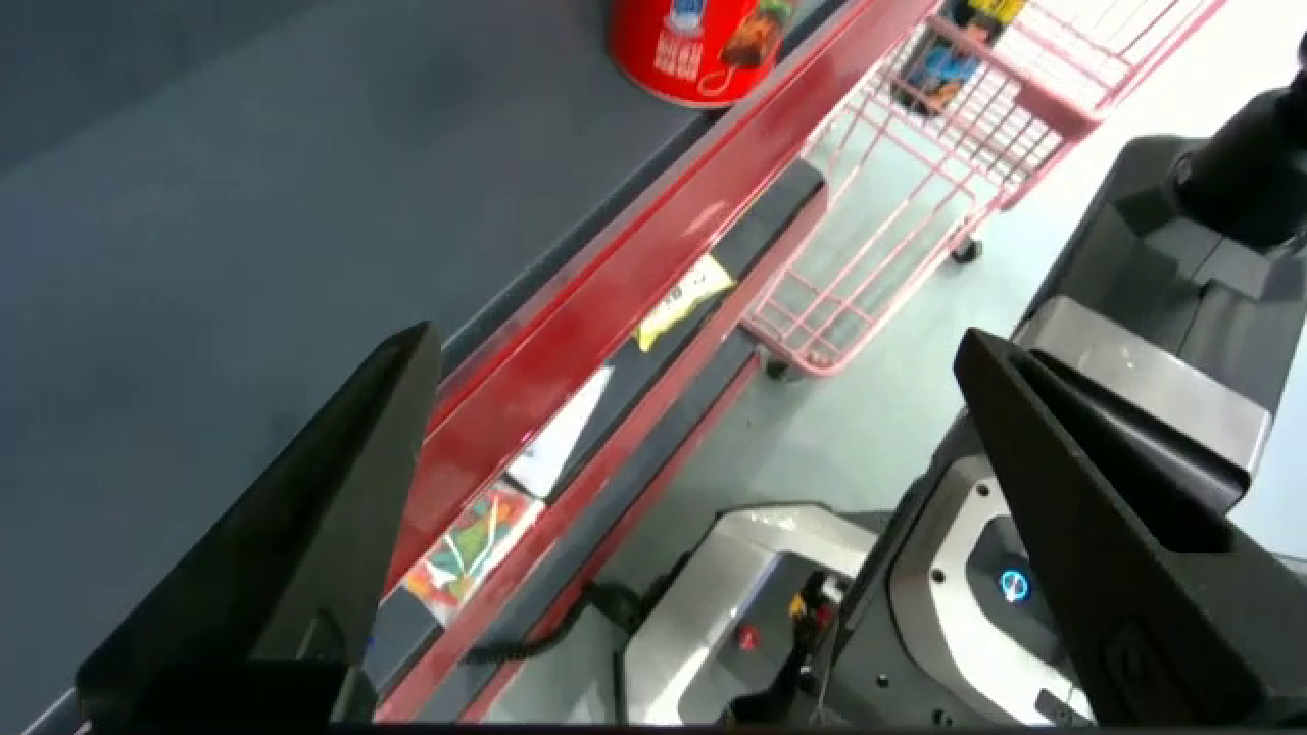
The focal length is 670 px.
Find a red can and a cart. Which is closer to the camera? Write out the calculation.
Red can: at (691, 47), depth ≈ 23.1 cm
Cart: at (864, 272), depth ≈ 134.1 cm
Compare the depths: 23.1 < 134.1
Closer: red can
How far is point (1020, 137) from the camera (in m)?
0.694
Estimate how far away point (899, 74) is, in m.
0.710
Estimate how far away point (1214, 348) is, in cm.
41.3
